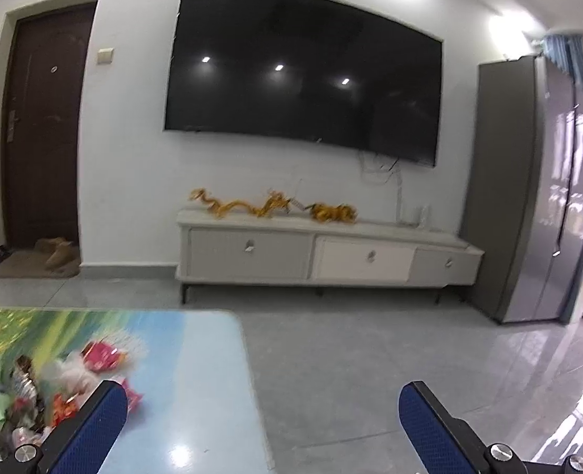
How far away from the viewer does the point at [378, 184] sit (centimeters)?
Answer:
Looks like 186.1 cm.
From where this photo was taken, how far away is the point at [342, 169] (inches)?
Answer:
70.1 in.
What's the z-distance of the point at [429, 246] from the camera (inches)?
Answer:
It's 68.1 in away.
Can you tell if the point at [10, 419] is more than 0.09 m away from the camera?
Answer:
yep
